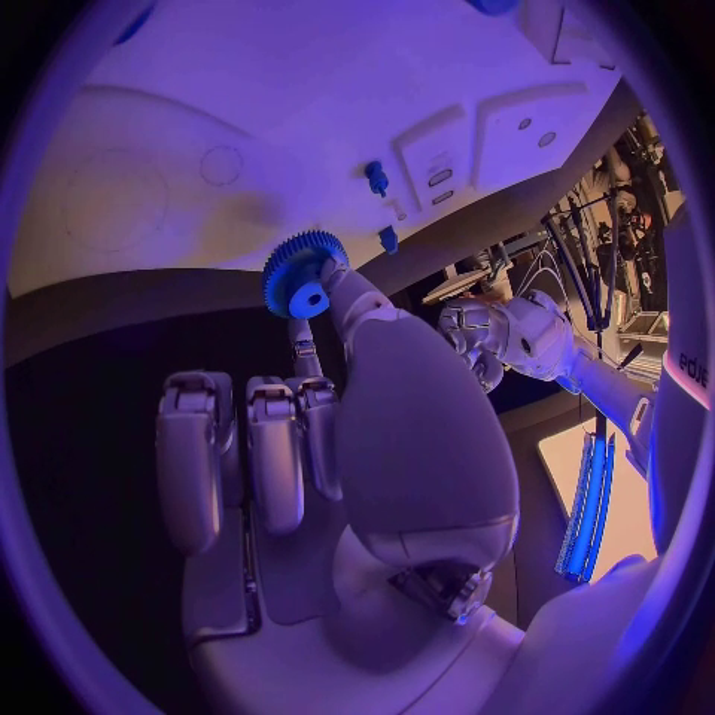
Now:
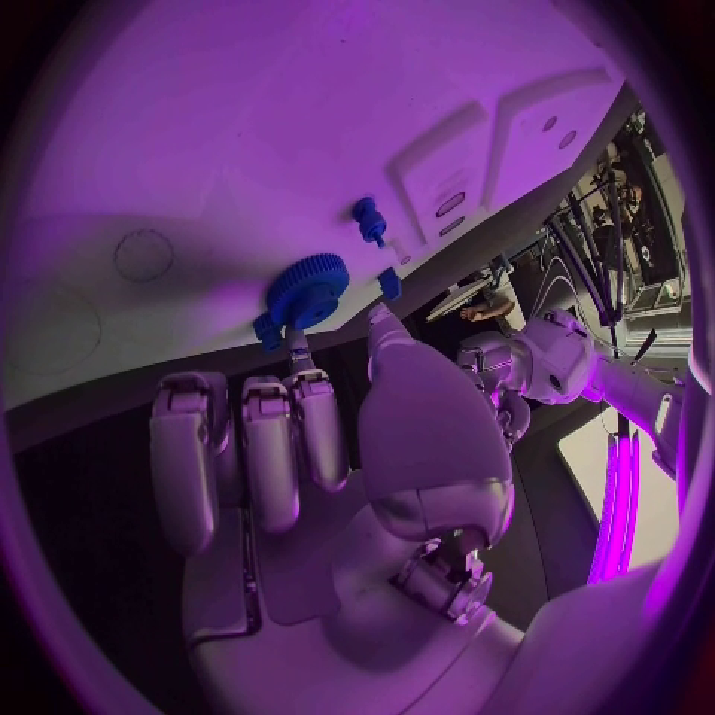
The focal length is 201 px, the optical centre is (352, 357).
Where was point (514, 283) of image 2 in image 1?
[511, 279]
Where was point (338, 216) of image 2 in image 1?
[355, 172]
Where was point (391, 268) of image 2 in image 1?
[390, 227]
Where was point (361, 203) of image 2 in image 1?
[371, 165]
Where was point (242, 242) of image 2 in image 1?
[287, 175]
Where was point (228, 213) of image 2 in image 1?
[285, 152]
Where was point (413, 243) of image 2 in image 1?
[410, 207]
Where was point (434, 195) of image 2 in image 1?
[426, 168]
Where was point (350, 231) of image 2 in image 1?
[362, 184]
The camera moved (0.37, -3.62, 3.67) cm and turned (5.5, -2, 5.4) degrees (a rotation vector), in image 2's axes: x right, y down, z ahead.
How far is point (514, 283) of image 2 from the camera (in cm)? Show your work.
Match in image 1: (511, 279)
Lens distortion: too large to triangulate
Depth by eye: about 105.7 cm
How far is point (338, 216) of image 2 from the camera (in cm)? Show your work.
Match in image 1: (355, 172)
Lens distortion: too large to triangulate
Depth by eye: about 9.5 cm
